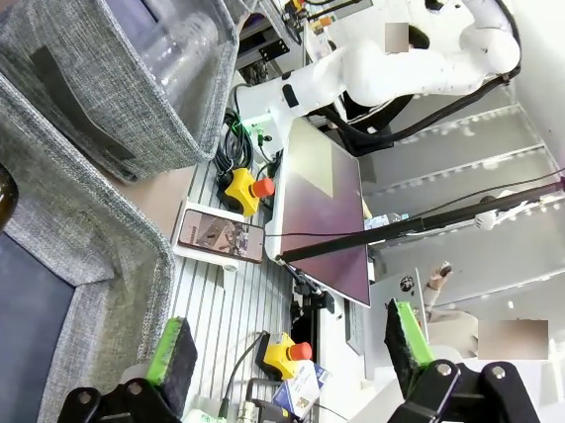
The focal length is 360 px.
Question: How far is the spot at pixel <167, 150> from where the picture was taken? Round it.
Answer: About 29 cm from the camera.

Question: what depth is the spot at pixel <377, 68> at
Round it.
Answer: Approximately 75 cm.

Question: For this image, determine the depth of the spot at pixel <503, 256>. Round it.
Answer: 254 cm from the camera.

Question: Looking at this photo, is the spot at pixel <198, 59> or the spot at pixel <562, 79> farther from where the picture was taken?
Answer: The spot at pixel <562, 79> is deeper.

